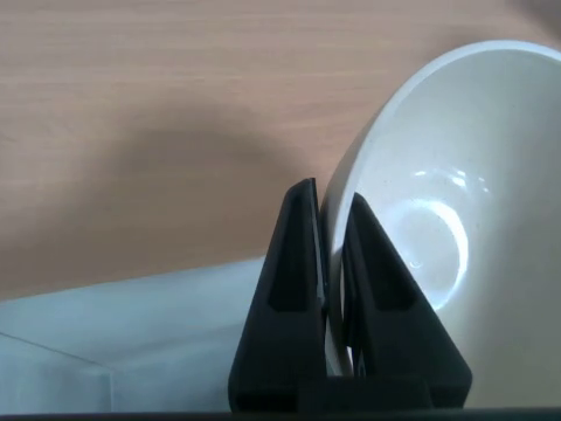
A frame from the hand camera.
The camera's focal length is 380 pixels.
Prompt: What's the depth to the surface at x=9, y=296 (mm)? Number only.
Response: 197

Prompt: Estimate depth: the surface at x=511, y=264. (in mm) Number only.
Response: 163

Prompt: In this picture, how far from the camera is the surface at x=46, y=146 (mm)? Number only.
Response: 242

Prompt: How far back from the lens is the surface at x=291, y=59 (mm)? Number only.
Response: 323

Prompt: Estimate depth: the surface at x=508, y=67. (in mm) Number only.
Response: 122

